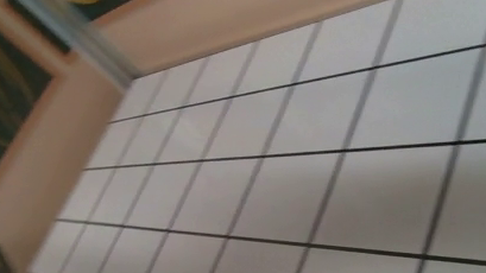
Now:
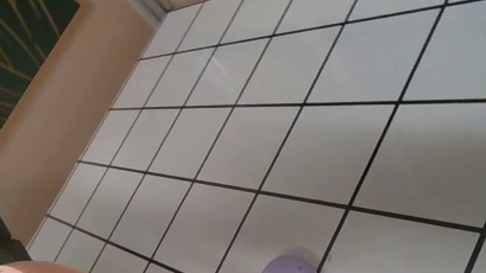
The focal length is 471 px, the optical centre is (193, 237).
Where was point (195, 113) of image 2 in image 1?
[166, 169]
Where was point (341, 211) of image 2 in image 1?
[302, 249]
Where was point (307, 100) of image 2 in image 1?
[266, 152]
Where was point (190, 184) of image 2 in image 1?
[165, 234]
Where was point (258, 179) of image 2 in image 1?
[227, 226]
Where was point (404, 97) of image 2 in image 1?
[349, 146]
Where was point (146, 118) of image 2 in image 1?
[120, 175]
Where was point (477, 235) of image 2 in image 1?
[417, 261]
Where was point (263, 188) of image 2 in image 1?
[232, 233]
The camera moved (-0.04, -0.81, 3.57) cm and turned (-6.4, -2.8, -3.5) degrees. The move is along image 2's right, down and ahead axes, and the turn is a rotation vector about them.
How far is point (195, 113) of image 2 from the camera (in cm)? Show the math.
In image 1: (166, 169)
Lens distortion: small
Without the rotation = (166, 169) rotated by (6.4, 2.8, 3.5) degrees = (195, 113)
Parallax in x = 195 - 195 = 0 px, too small to triangulate
Depth by eye ~ 58.7 cm
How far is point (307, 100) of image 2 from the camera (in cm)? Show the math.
In image 1: (266, 152)
Lens distortion: small
Without the rotation = (266, 152) rotated by (6.4, 2.8, 3.5) degrees = (299, 101)
Parallax in x = 299 - 307 = -8 px, too small to triangulate
Depth by eye ~ 45.9 cm
